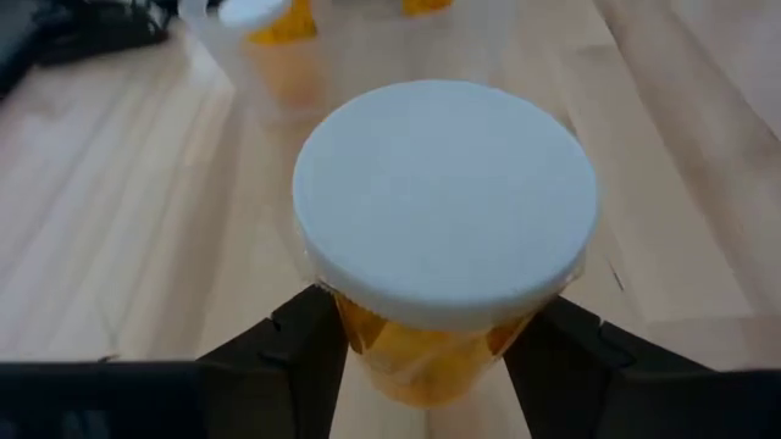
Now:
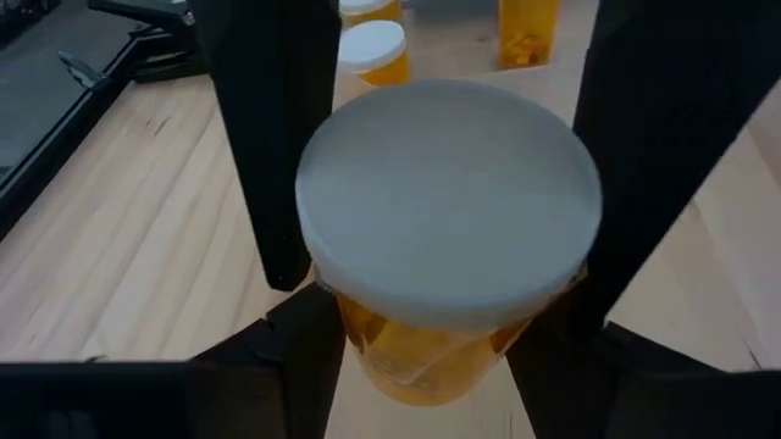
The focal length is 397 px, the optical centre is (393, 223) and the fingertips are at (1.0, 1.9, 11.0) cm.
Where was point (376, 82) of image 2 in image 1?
[270, 40]
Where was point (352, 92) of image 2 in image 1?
[248, 53]
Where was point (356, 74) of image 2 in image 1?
[248, 38]
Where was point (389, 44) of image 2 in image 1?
[276, 3]
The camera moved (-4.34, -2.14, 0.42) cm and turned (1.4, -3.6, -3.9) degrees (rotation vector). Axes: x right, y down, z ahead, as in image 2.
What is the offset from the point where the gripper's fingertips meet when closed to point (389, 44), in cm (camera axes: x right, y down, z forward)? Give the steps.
Match in image 1: (276, 3)
Lens distortion: small
Corrected for the turn = (276, 3) rotated by (-1.4, 3.6, 3.9) degrees = (318, 12)
Shift in x = 318 - 389 = -71 px
Pixels from centre = 318 - 393 = -75 px
Depth = (focal length × move right - pixels from centre × move ahead) / shift = (397 × (-4.34) - (-75) × 0.42) / (-71) = (-1722.98 - (-31.5)) / (-71) = -1691.48 / (-71) = 23.8 cm
Right of the camera = (x - centre x) × depth / focal length = (389 - 393) × 23.8 / 397 = -0.2 cm
Down from the camera = (y - centre y) × depth / focal length = (44 - 223) × 23.8 / 397 = -10.7 cm
From the fingertips = (right, down, depth) - fingertips = (-0.2, -10.7, 23.8) - (1.0, 1.9, 11.0) = (-1.2, -12.6, 12.8) cm
Between the fingers? no
